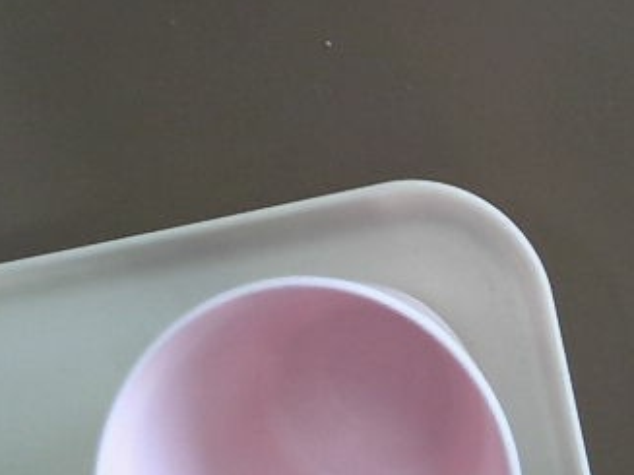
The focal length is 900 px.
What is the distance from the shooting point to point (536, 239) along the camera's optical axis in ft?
0.746

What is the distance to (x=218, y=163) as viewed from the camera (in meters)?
0.249

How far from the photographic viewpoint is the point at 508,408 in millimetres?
235

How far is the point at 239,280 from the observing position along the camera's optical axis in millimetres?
252

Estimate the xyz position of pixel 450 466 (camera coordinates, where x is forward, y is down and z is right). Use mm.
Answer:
(235, 59, 35)

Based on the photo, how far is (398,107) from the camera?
0.232 m

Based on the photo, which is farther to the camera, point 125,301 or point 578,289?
point 125,301

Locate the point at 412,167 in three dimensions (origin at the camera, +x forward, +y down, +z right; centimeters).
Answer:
(23.4, -1.8, 2.5)

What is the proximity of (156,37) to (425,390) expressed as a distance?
12.1 cm

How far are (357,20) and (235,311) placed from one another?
0.268 feet

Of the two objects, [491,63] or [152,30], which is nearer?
[491,63]

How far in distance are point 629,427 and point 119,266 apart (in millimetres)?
145

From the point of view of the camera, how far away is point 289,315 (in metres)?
0.236

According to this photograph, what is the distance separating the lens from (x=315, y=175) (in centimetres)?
24.1

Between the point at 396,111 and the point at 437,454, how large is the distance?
90mm

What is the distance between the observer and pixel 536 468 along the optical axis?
0.236 meters

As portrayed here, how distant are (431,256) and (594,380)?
52 millimetres

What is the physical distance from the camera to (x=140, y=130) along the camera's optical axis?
0.833 ft

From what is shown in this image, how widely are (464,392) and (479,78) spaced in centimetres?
8.1

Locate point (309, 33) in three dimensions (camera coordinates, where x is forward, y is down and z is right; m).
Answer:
(0.236, -0.054, -0.002)

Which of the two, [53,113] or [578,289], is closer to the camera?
[578,289]
